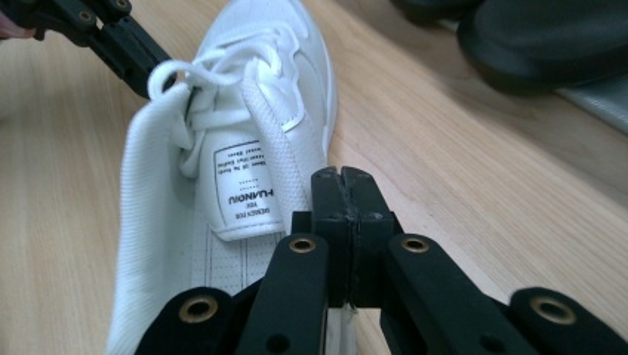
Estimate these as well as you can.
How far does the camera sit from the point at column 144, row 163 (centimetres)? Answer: Its depth is about 13 centimetres.
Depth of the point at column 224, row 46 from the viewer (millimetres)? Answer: I'd estimate 186 millimetres.
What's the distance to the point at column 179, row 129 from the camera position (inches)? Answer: Close to 6 inches.
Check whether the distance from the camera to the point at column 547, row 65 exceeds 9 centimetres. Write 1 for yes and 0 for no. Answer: 1
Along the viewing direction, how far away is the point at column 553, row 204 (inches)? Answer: Maybe 7 inches.
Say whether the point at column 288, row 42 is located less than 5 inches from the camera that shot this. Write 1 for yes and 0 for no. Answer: 0
